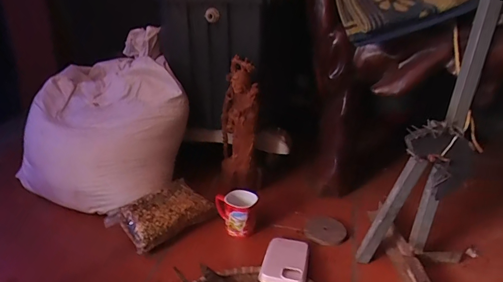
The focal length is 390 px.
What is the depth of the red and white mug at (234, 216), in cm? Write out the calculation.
Opposite edges: (236, 189), (236, 237)
Real span: about 11.4 cm
Apparent span = 237 - 189 = 48 px
Depth = focal length * real span / apparent span = 390 * 11.4 / 48 = 92.6 cm
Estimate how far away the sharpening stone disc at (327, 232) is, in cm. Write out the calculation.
Opposite edges: (303, 230), (346, 230)
Real span: about 10.5 cm
Apparent span = 346 - 303 = 43 px
Depth = focal length * real span / apparent span = 390 * 10.5 / 43 = 95.2 cm
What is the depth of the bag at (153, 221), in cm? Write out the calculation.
Opposite edges: (105, 227), (186, 183)
Real span: about 21.8 cm
Apparent span = sqrt((186 - 105)^2 + (227 - 183)^2) = 92 px
Depth = focal length * real span / apparent span = 390 * 21.8 / 92 = 92.4 cm
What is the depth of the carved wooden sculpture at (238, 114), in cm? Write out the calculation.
Opposite edges: (246, 58), (232, 187)
Real span: about 34.8 cm
Apparent span = sqrt((246 - 232)^2 + (187 - 58)^2) = 130 px
Depth = focal length * real span / apparent span = 390 * 34.8 / 130 = 104.4 cm
